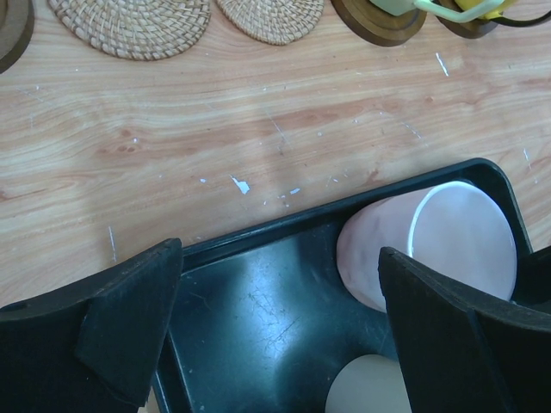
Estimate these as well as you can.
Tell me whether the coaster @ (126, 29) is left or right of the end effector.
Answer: From the hand's current position, the coaster @ (126, 29) is to the left.
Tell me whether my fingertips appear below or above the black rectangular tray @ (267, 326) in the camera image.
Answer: In the camera image, the fingertips are above the black rectangular tray @ (267, 326).
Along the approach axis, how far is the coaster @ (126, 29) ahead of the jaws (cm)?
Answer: The fingertips would draw even with the coaster @ (126, 29) after a forward move of 15.3cm.
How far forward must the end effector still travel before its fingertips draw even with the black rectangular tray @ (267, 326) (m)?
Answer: The black rectangular tray @ (267, 326) lies ahead of the gripper tips, along the gripper axis, by 0.007m.
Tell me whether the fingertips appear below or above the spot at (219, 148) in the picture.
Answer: The fingertips appear below the spot at (219, 148) in the picture.
